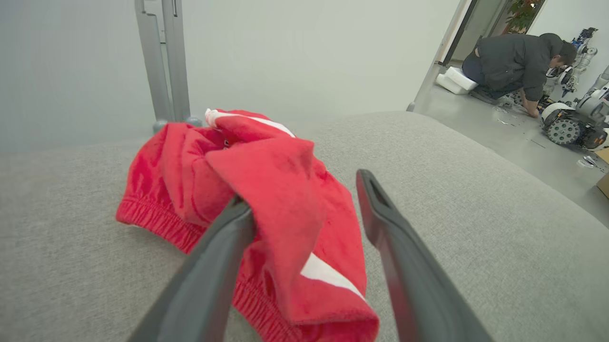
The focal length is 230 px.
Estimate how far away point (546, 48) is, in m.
1.863
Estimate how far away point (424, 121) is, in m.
0.538
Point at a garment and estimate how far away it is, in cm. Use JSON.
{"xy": [191, 171], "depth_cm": 12.4}
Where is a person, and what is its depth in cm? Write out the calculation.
Location: (515, 57)
Opposite edges: (477, 41), (544, 84)
Apparent size = √((544 - 477)² + (84 - 41)²) = 80 px
Actual size ≈ 71.3 cm
Distance from the camera = focal length × actual size / apparent size = 230 × 71.3 / 80 = 205.0 cm
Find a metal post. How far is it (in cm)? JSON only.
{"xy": [177, 62], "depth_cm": 49.9}
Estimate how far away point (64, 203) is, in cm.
18.5
